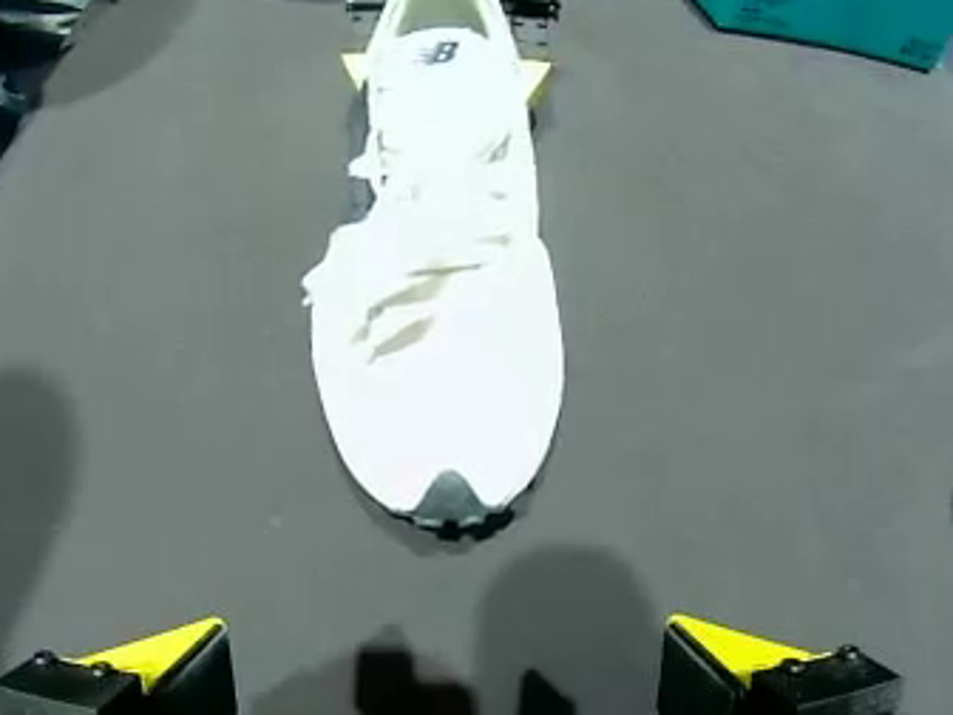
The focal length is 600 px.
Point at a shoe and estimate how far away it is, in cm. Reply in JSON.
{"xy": [435, 305], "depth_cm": 20.9}
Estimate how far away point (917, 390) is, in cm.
26.7
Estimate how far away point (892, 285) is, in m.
0.29
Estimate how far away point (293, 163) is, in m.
0.34
